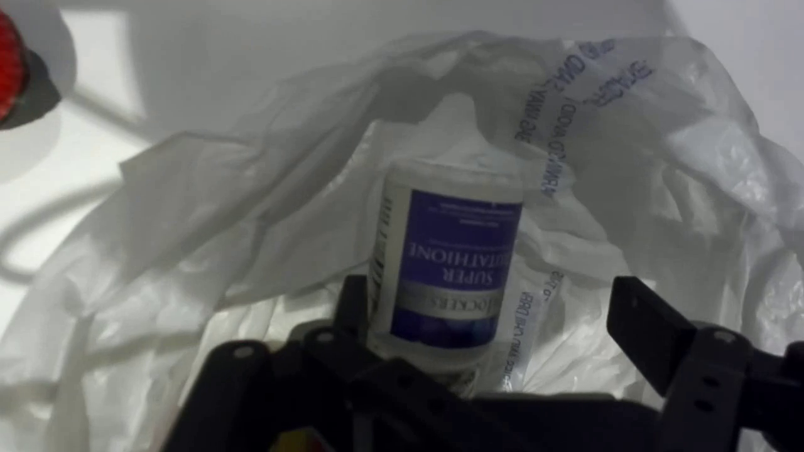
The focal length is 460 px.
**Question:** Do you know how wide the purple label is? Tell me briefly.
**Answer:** Something like 3.6 cm.

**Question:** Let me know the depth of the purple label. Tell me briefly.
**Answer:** Somewhere near 14.0 cm.

